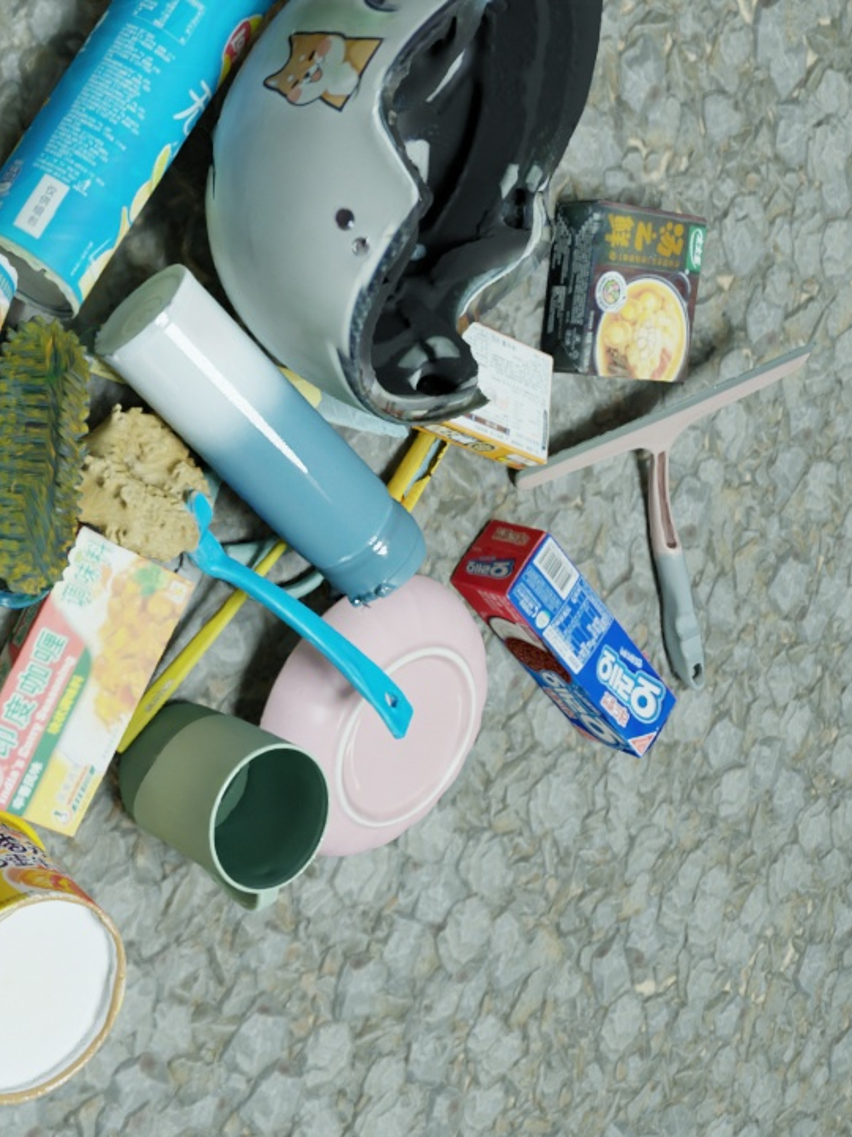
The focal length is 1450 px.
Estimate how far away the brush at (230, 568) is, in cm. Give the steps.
Opposite edges: (124, 426), (124, 750)
Actual size across the view ≈ 17.6 cm
Size in pixels = 750 − 426 = 324 px
Depth = focal length × actual size ÷ size in pixels = 1450 × 17.6 ÷ 324 = 78.8 cm
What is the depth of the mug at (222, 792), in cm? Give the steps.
Opposite edges: (141, 730), (313, 857)
Actual size across the view ≈ 12.1 cm
Size in pixels = √((313 − 141)² + (857 − 730)²) = 214 px
Depth = focal length × actual size ÷ size in pixels = 1450 × 12.1 ÷ 214 = 82.0 cm
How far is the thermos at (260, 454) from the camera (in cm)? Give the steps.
Opposite edges: (127, 297), (409, 580)
Actual size across the view ≈ 21.6 cm
Size in pixels = √((409 − 127)² + (580 − 297)²) = 400 px
Depth = focal length × actual size ÷ size in pixels = 1450 × 21.6 ÷ 400 = 78.3 cm
